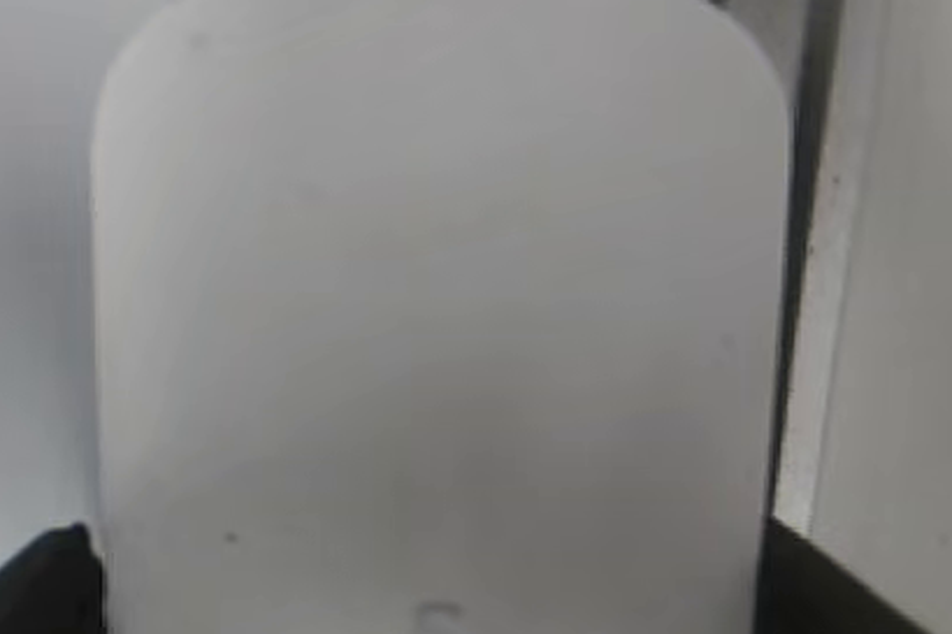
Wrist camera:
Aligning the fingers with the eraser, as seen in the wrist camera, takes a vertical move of 0.8 in up.
